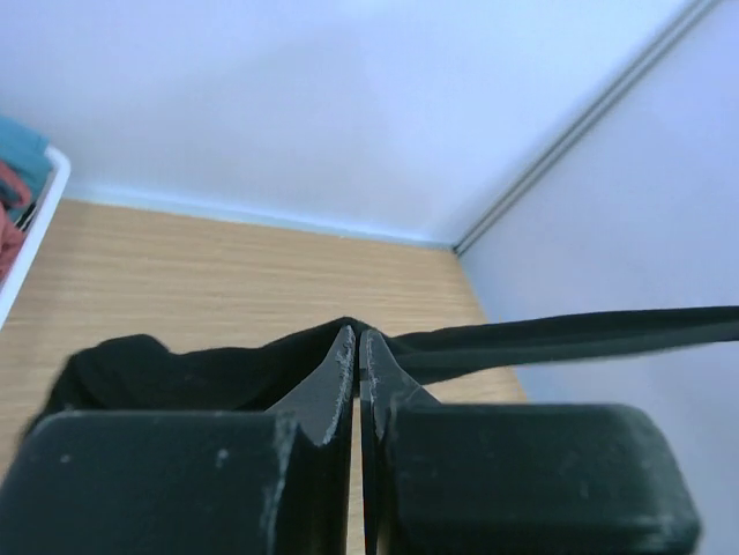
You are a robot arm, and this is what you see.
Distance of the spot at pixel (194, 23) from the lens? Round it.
It's 22 in away.
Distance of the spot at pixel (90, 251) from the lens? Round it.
It's 25 in away.
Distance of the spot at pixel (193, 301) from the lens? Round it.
It's 26 in away.
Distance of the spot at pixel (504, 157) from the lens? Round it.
It's 38 in away.
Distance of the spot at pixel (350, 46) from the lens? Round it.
It's 26 in away.
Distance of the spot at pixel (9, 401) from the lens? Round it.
It's 19 in away.
